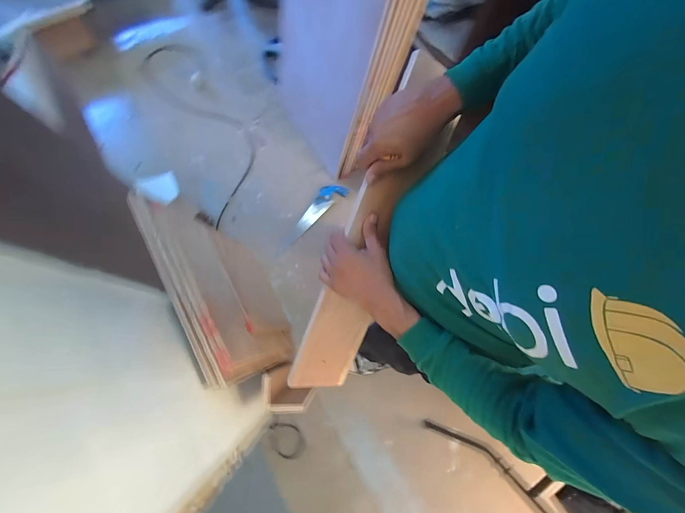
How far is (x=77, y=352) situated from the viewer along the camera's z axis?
471mm

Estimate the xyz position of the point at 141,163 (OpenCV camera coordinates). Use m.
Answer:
(-0.911, -0.423, 1.328)

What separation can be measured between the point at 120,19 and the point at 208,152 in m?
0.95

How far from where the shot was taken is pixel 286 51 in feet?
5.47

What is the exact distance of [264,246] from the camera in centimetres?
138.7

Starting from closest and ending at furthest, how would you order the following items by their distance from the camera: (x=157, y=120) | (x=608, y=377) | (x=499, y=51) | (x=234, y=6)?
(x=608, y=377), (x=499, y=51), (x=157, y=120), (x=234, y=6)

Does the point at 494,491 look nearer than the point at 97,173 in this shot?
No

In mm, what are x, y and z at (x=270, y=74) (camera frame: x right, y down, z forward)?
(-403, -1026, 1645)

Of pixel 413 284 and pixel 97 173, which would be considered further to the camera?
pixel 97 173

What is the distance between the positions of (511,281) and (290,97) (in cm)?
172.1

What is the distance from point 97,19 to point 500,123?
221.5 cm

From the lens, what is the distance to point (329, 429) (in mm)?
1234

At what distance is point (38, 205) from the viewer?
2.048 feet

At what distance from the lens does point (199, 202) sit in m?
1.42

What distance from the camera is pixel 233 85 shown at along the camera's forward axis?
1618 millimetres

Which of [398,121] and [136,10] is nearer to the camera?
[398,121]

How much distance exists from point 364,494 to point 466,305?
125.2 cm

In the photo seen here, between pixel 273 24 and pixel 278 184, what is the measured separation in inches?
39.08

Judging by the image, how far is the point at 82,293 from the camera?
510 mm

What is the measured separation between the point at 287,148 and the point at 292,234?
502 millimetres

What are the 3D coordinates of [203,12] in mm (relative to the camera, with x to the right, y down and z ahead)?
(-821, -1442, 1724)

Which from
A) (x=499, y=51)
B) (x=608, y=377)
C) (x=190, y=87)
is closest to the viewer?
(x=608, y=377)

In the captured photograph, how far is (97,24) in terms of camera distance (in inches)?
60.89
